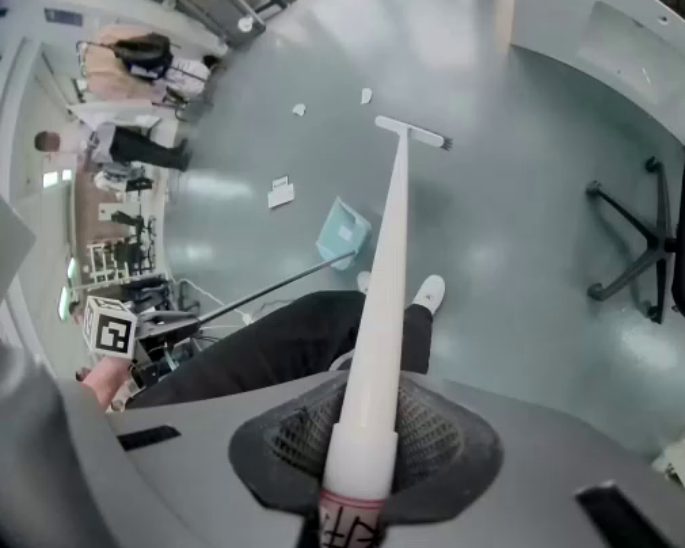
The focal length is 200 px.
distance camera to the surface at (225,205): 1.47 m
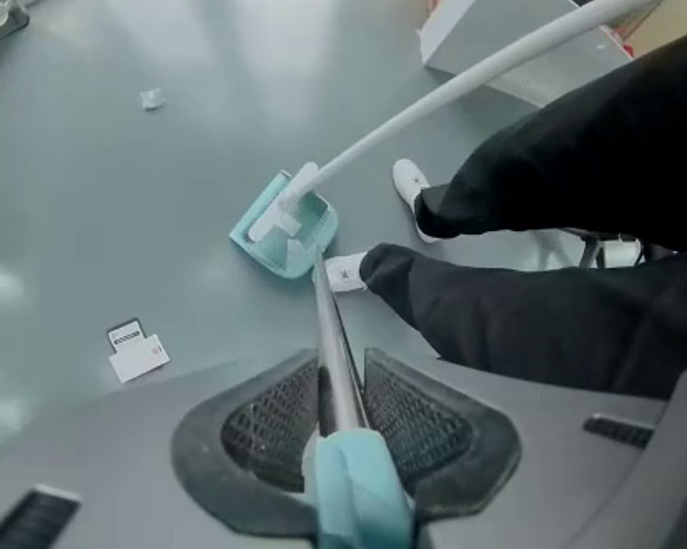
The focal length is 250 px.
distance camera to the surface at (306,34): 0.65 m
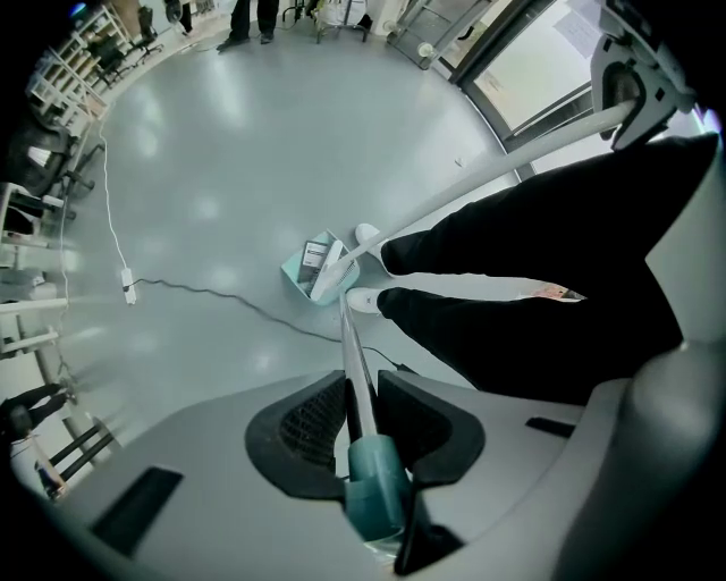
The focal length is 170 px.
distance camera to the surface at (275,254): 0.65 m
